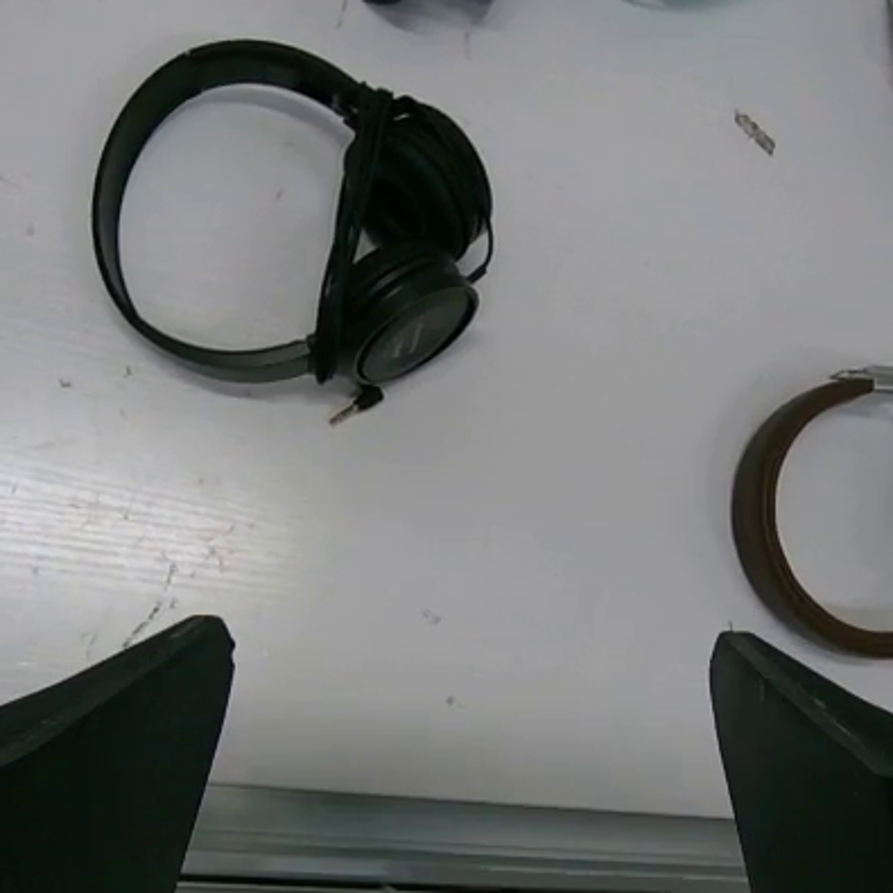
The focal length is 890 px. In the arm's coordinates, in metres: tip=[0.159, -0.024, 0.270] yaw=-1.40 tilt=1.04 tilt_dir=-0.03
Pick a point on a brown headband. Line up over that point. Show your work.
Brown headband: pixel (756, 487)
Where the gripper would land: (295, 648)
Error right in the picture ≈ 0.227 m
Error up in the picture ≈ 0.086 m
Picture right, in the arm's axes = (cos(yaw), sin(yaw)) = (cos(-1.40), sin(-1.40)) = (0.170, -0.985)
Picture up, in the arm's axes = (-sin(yaw), cos(yaw)) = (0.985, 0.170)
Move = error right × picture right + error up × picture up = 0.227 × (0.170, -0.985) + 0.086 × (0.985, 0.170) = (0.123, -0.209) m
Target = tip + move = (0.159, -0.024) + (0.123, -0.209) = (0.282, -0.233) m
Length of the move = √(0.123² + (-0.209)²) = 0.243 m
Lined up before the move (within 0.02 m)? 0.243 ≥ 0.02, so no
